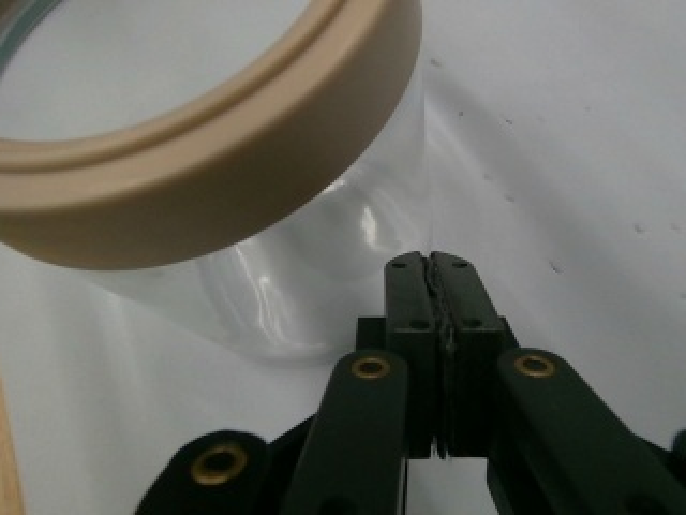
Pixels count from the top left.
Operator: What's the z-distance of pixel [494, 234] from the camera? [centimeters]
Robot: 13.6 cm
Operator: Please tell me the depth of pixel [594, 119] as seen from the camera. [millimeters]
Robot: 143 mm
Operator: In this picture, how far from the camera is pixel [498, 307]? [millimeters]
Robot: 127 mm
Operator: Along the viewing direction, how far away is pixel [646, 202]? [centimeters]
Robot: 12.9 cm
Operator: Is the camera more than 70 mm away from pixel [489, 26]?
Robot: Yes
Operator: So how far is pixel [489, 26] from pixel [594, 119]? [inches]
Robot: 2.1 in
